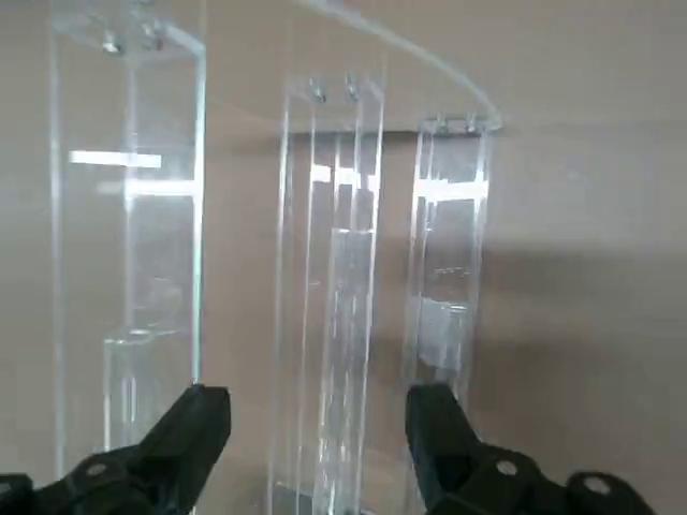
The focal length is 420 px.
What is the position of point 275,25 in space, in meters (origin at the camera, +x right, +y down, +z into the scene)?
(-0.057, -0.190, 0.330)

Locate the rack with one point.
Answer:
[129, 215]

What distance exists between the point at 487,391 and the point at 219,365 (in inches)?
9.19

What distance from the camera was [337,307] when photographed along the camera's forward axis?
1.086ft

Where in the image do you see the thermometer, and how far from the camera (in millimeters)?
(350, 321), 328 millimeters

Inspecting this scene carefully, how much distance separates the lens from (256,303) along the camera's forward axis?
0.360 metres

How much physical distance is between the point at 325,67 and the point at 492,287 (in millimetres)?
206

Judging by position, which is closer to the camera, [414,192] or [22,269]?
[414,192]

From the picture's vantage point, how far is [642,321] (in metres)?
0.256

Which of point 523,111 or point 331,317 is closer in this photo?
point 523,111

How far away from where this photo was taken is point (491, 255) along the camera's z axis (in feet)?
0.940

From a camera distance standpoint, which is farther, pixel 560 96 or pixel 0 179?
pixel 0 179

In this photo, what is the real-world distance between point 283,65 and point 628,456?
37.1cm

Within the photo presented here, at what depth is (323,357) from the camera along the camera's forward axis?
13.38 inches

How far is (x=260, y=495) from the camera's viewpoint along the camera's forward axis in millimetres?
373

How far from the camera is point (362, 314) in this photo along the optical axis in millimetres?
324

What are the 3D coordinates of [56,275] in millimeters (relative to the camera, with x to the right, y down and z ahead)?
(-320, 15, 453)

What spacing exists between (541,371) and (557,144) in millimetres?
151

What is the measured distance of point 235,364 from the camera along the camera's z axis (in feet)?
1.226
